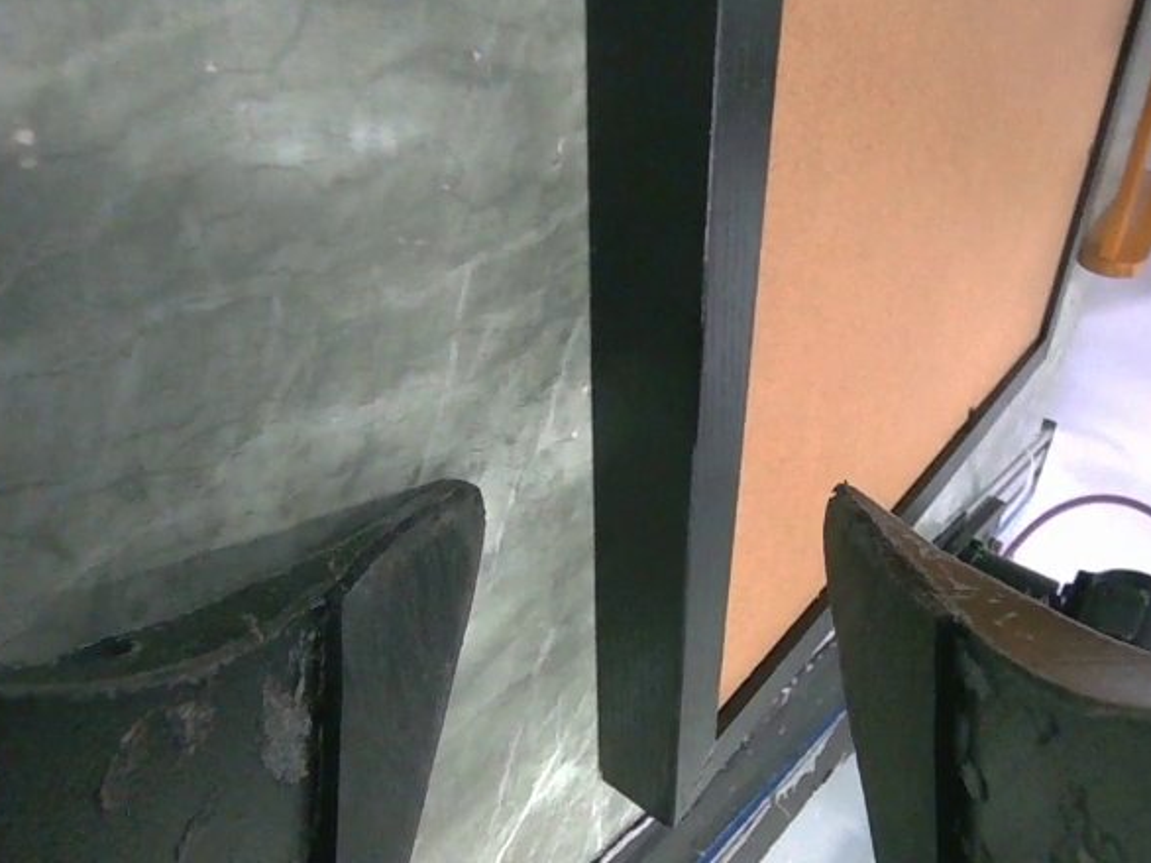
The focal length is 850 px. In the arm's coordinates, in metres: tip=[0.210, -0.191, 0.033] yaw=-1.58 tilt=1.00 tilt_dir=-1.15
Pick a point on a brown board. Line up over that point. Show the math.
Brown board: pixel (955, 16)
Where the gripper would land: (532, 445)
Gap right in the image ≈ 0.162 m
Gap up in the image ≈ 0.063 m
Image right, in the arm's axes = (cos(yaw), sin(yaw)) = (cos(-1.58), sin(-1.58)) = (-0.009, -1.000)
Image up, in the arm's axes = (-sin(yaw), cos(yaw)) = (1.000, -0.009)
Move = gap right × image right + gap up × image up = 0.162 × (-0.009, -1.000) + 0.063 × (1.000, -0.009) = (0.062, -0.163) m
New position = tip + move = (0.210, -0.191) + (0.062, -0.163) = (0.272, -0.354) m
Distance to move = √(0.062² + (-0.163)²) = 0.174 m
Lined up already (within 0.02 m)? 0.174 ≥ 0.02, so no
